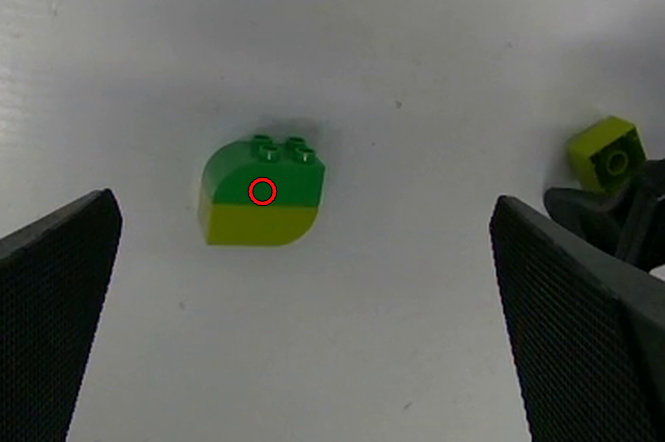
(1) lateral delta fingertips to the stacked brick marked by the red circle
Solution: 2.4 cm left
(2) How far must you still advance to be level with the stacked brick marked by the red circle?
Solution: 8.4 cm
